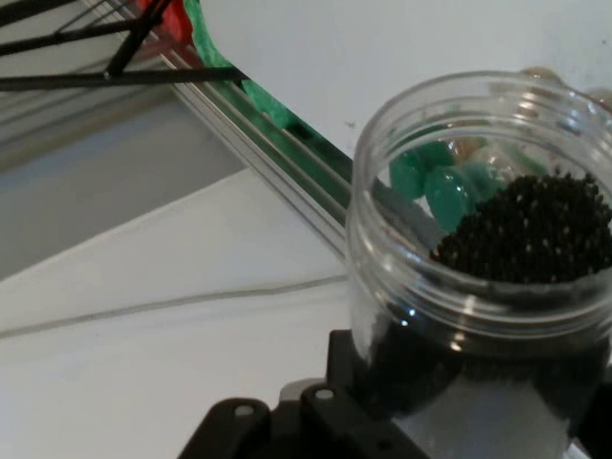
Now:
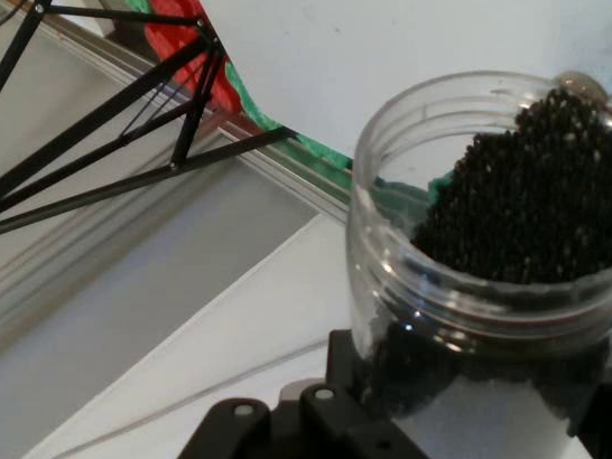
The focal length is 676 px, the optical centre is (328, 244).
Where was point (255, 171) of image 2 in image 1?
[189, 110]
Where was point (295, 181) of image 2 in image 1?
[229, 129]
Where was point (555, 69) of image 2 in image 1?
[525, 63]
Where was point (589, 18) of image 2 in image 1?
[574, 15]
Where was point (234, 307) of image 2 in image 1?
[137, 239]
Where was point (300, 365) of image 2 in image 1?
[193, 311]
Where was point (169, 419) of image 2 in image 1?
[41, 336]
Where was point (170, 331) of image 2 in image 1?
[62, 249]
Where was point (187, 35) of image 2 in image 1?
out of view
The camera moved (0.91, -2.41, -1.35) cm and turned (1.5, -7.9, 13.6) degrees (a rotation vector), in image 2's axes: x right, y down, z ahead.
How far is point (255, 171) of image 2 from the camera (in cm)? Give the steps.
Same point in image 1: (189, 110)
Lens distortion: small
Corrected for the turn = (189, 110) rotated by (-1.5, 7.9, -13.6) degrees = (259, 155)
Shift in y = 155 − 171 = -16 px
Pixels from centre = 155 − 244 = -89 px
Depth = (focal length × move down − pixels from centre × move ahead) ÷ shift = (676 × (-2.41) − (-89) × (-1.35)) ÷ (-16) = (-1629.16 − 120.15) ÷ (-16) = -1749.31 ÷ (-16) = 109.3 cm
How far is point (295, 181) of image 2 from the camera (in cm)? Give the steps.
Same point in image 1: (229, 129)
Lens distortion: small
Corrected for the turn = (229, 129) rotated by (-1.5, 7.9, -13.6) degrees = (301, 163)
Shift in y = 163 − 181 = -18 px
Pixels from centre = 163 − 244 = -81 px
Depth = (focal length × move down − pixels from centre × move ahead) ÷ shift = (676 × (-2.41) − (-81) × (-1.35)) ÷ (-18) = (-1629.16 − 109.35) ÷ (-18) = -1738.51 ÷ (-18) = 96.6 cm
